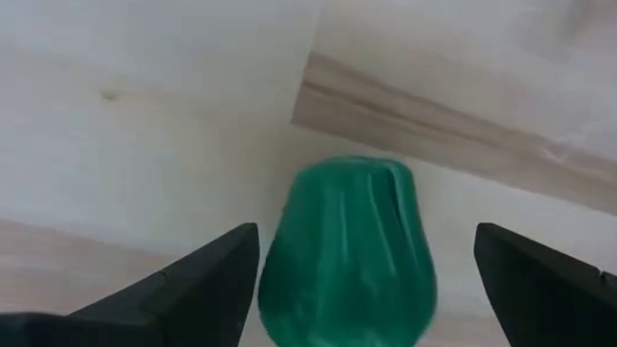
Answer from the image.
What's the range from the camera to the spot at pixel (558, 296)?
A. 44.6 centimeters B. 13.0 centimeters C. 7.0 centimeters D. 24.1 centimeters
C
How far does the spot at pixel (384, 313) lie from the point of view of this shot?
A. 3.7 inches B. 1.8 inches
A
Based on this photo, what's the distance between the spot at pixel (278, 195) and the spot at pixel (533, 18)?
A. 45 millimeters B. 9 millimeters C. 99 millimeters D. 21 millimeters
C
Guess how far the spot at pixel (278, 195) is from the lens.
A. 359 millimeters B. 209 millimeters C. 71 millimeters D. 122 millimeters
D
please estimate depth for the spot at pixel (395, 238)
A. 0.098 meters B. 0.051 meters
A
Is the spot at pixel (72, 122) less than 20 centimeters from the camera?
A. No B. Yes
B
